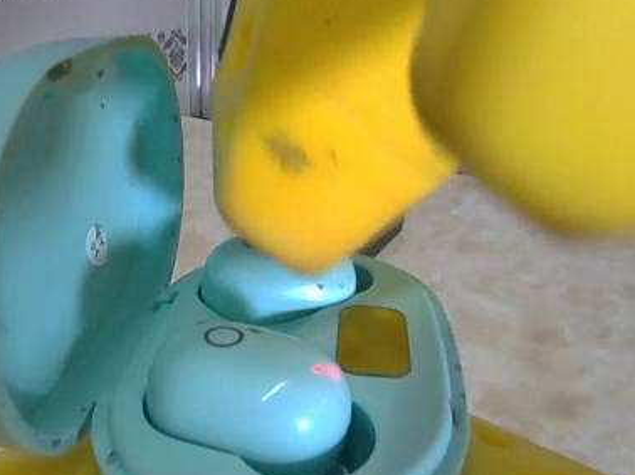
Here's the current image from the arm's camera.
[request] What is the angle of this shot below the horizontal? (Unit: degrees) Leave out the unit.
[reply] 26
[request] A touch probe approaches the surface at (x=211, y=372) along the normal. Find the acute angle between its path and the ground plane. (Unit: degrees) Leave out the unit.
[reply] 75
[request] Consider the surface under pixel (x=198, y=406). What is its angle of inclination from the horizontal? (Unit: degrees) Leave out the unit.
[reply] 39
